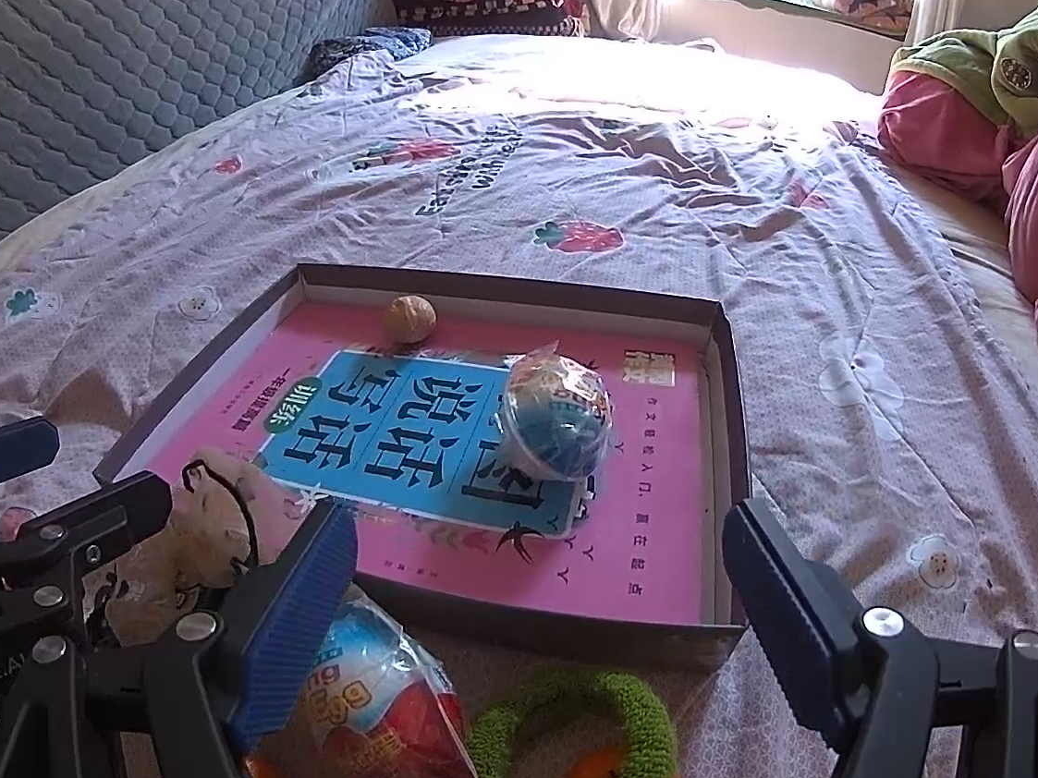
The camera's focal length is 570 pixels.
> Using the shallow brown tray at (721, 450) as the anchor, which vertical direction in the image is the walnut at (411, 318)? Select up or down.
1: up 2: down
1: up
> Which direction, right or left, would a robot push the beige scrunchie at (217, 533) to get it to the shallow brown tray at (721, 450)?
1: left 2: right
2: right
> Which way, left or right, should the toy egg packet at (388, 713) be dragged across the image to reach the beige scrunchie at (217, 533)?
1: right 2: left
2: left
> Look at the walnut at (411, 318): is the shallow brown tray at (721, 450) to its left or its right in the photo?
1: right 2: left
1: right
